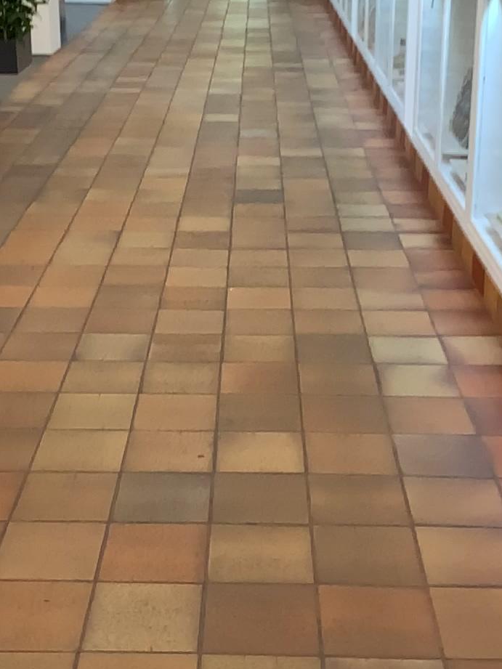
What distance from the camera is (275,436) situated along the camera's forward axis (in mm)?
3394

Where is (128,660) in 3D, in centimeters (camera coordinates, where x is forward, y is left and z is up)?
(248, 25, -67)

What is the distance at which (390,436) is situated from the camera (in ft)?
11.1

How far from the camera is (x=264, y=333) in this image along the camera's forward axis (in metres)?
4.09

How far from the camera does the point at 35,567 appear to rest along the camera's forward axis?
277cm

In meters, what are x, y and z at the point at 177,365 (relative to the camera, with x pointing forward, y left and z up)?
(3.84, 0.24, -0.10)

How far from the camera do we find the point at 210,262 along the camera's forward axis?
15.4 feet

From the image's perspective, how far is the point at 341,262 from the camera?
4.71 meters

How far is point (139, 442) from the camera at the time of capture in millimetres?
3357

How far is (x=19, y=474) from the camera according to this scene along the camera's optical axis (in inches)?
125

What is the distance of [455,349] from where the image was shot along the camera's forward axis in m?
3.96

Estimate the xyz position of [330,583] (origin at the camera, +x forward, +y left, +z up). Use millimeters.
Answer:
(2731, -180, -565)
